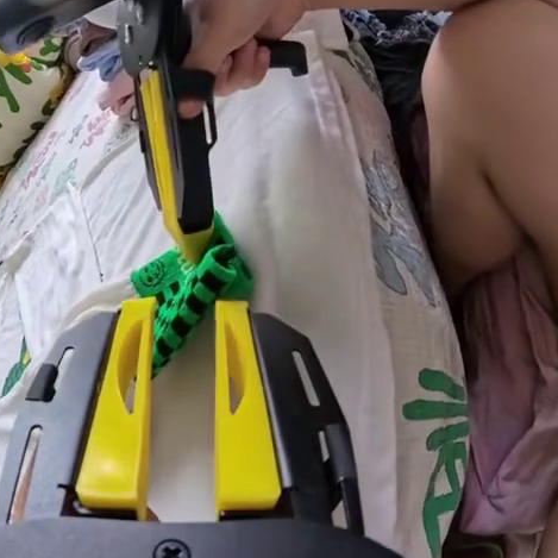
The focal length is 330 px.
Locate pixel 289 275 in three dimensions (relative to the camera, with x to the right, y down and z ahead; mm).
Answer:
(7, -2, 220)

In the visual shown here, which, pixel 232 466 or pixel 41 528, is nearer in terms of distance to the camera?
pixel 41 528

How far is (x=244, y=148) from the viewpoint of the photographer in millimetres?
286

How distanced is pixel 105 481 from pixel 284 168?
0.24 metres

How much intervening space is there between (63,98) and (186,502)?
153.8 cm

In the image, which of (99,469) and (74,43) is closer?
(99,469)

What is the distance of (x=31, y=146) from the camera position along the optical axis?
113.3cm

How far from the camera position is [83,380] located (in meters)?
0.07

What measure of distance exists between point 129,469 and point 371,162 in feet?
1.04

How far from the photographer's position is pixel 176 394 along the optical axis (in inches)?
8.81

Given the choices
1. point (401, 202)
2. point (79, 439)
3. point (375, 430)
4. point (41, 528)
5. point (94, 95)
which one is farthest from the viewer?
point (94, 95)

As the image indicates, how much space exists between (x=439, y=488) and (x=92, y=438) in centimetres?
24.2

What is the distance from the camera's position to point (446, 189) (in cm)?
34.4

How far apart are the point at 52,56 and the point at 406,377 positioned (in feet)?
5.49

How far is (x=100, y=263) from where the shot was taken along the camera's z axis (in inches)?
13.42

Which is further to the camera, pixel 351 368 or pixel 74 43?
pixel 74 43

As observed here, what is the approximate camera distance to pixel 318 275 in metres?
0.21

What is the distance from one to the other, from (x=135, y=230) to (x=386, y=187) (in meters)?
0.26

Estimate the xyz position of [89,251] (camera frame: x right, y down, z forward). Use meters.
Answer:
(-0.230, -0.036, 0.364)

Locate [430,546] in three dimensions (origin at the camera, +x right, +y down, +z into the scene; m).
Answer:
(0.116, 0.172, 0.176)

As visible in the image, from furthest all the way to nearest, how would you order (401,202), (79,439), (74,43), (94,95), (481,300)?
(74,43) → (94,95) → (481,300) → (401,202) → (79,439)

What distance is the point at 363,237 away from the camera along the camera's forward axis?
9.01 inches

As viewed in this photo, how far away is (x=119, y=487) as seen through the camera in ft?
0.18
